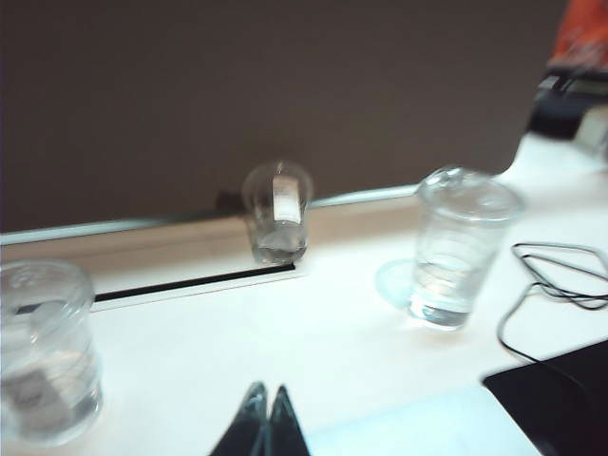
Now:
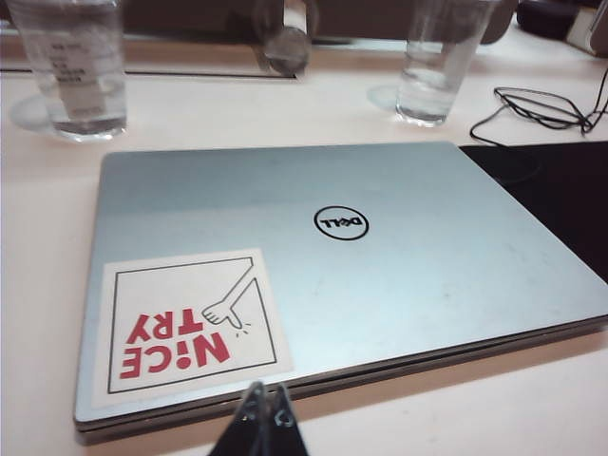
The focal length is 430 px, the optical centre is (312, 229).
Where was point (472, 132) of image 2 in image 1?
[501, 337]
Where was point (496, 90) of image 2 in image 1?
[518, 248]
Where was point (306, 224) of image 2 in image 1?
out of view
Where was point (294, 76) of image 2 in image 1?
[293, 265]
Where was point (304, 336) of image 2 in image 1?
out of view
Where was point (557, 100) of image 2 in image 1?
[583, 255]
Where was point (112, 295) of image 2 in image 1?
out of view
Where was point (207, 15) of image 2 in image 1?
[195, 198]
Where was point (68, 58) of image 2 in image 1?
[21, 391]
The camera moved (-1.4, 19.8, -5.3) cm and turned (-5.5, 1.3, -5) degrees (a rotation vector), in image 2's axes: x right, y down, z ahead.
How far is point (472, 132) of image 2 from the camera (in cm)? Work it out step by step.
Same point in image 1: (501, 337)
Lens distortion: small
Corrected for the turn = (501, 337) rotated by (5.5, -1.3, 5) degrees = (478, 308)
Parallax in y = 308 − 132 = 176 px
Pixels from centre = 308 − 229 = 79 px
Depth = (focal length × move down − pixels from centre × move ahead) ÷ parallax = (430 × 19.8 − 79 × (-5.3)) ÷ 176 = (8514 − (-418.7)) ÷ 176 = 8932.7 ÷ 176 = 50.8 cm
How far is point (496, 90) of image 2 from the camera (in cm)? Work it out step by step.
Same point in image 1: (518, 248)
Lens distortion: small
Corrected for the turn = (518, 248) rotated by (5.5, -1.3, 5) degrees = (505, 224)
Parallax in y = 224 − 90 = 134 px
Pixels from centre = 224 − 229 = -5 px
Depth = (focal length × move down − pixels from centre × move ahead) ÷ parallax = (430 × 19.8 − (-5) × (-5.3)) ÷ 134 = (8514 − 26.5) ÷ 134 = 8487.5 ÷ 134 = 63.3 cm
